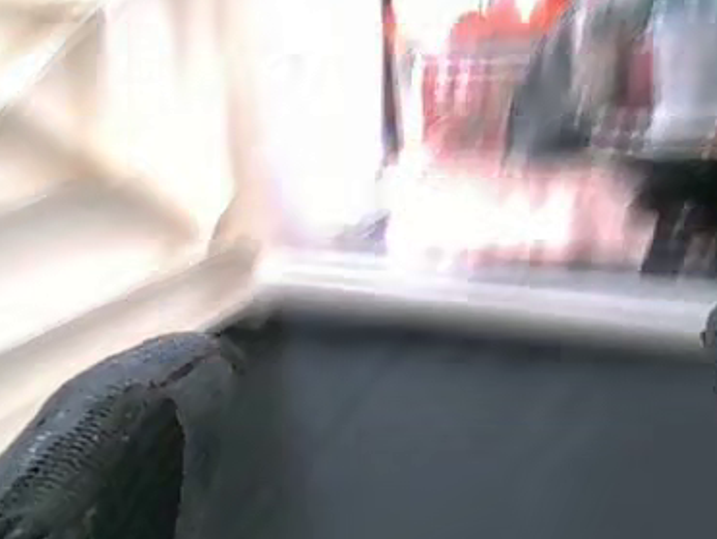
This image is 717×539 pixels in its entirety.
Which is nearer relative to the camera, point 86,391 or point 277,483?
point 86,391

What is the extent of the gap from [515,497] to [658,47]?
0.721 meters

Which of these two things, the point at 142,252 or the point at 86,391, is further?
the point at 142,252

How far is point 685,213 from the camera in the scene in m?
0.935

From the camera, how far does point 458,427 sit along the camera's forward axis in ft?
1.519

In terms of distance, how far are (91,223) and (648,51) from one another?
0.733 meters

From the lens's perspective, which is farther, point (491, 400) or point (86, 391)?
point (491, 400)

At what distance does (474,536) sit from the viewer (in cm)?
35.4

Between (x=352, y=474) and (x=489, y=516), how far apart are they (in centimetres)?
8.2

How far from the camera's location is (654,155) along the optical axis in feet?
3.075

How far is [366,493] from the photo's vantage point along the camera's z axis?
0.397 m

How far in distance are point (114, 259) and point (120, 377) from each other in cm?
42.9

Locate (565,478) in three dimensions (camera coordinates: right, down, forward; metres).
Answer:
(0.106, 0.107, 0.397)

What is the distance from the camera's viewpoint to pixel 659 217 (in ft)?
3.129

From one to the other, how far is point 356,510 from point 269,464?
67mm

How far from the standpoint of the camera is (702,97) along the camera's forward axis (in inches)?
34.88

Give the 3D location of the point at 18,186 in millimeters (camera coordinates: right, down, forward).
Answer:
(-175, -43, 415)

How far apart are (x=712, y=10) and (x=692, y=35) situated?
0.034 m

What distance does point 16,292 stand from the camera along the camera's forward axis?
427 millimetres

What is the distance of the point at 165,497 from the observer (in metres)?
0.078

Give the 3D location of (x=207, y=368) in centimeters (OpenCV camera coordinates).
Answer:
(-1.7, 1.1, 9.0)
